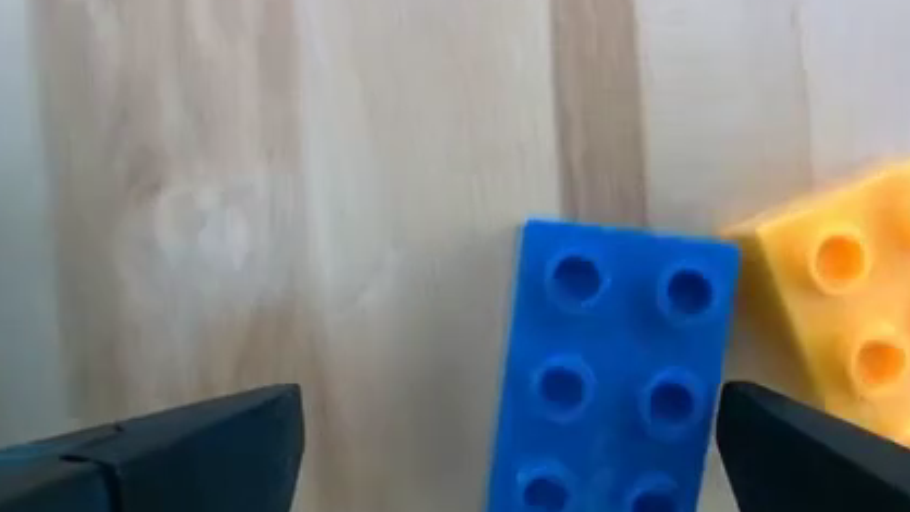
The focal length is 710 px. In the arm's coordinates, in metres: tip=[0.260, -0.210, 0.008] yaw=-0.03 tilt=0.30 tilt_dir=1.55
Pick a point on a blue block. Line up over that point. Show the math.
Blue block: pixel (601, 436)
Where the gripper would land: (514, 416)
Offset right in the picture ≈ 0.011 m
Offset up in the picture ≈ -0.001 m
Picture right, in the arm's axes = (cos(yaw), sin(yaw)) = (cos(-0.03), sin(-0.03)) = (1.000, -0.030)
Picture up, in the arm's axes = (-sin(yaw), cos(yaw)) = (0.030, 1.000)
Move = offset right × picture right + offset up × picture up = 0.011 × (1.000, -0.030) + (-0.001) × (0.030, 1.000) = (0.011, -0.001) m
Target = tip + move = (0.260, -0.210) + (0.011, -0.001) = (0.271, -0.211) m
Length of the move = √(0.011² + (-0.001)²) = 0.011 m
Lined up to begin with (within 0.02 m)? 0.011 < 0.02, so yes
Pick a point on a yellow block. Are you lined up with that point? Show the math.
Yellow block: pixel (908, 332)
Where the gripper would land: (514, 416)
Offset right in the picture ≈ 0.056 m
Offset up in the picture ≈ 0.015 m
Picture right, in the arm's axes = (cos(yaw), sin(yaw)) = (cos(-0.03), sin(-0.03)) = (1.000, -0.030)
Picture up, in the arm's axes = (-sin(yaw), cos(yaw)) = (0.030, 1.000)
Move = offset right × picture right + offset up × picture up = 0.056 × (1.000, -0.030) + 0.015 × (0.030, 1.000) = (0.056, 0.013) m
Target = tip + move = (0.260, -0.210) + (0.056, 0.013) = (0.316, -0.197) m
Length of the move = √(0.056² + 0.013²) = 0.057 m
Lined up (within 0.02 m)? 0.057 ≥ 0.02, so no
